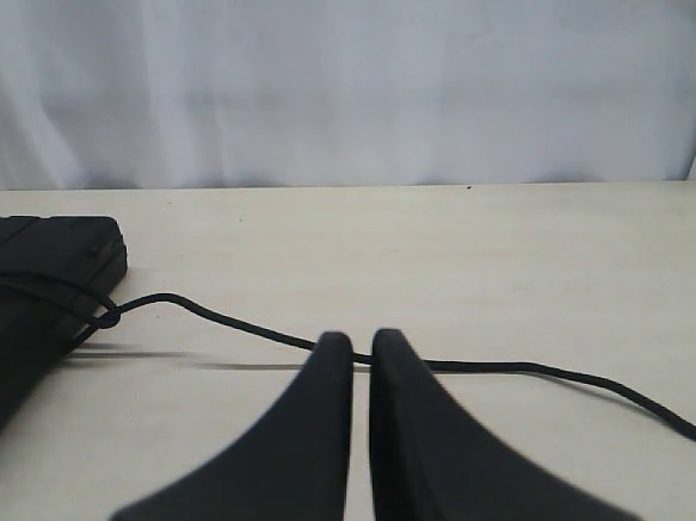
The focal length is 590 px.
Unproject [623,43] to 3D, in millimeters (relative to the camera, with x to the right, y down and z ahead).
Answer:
(311, -245, 663)

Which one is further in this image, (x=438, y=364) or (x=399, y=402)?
(x=438, y=364)

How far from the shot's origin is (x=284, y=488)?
0.207 ft

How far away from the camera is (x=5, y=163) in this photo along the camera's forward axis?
741mm

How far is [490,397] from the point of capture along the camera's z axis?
1.357 ft

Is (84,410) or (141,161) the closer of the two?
(84,410)

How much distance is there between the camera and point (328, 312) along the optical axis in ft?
1.643

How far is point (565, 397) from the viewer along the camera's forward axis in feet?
1.356

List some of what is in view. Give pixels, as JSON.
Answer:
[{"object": "cord", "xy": [250, 324]}]

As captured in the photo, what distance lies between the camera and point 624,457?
370mm

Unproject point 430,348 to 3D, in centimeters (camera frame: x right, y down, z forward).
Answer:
(6.4, 6.8, 46.0)

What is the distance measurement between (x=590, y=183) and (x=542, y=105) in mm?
123

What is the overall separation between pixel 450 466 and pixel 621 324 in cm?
46.8

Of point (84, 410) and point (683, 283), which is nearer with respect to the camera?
point (84, 410)

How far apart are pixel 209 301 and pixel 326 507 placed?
47.4 centimetres

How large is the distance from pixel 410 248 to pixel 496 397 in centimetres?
21.8

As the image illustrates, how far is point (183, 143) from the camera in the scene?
0.727m

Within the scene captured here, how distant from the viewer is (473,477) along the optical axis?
66 millimetres
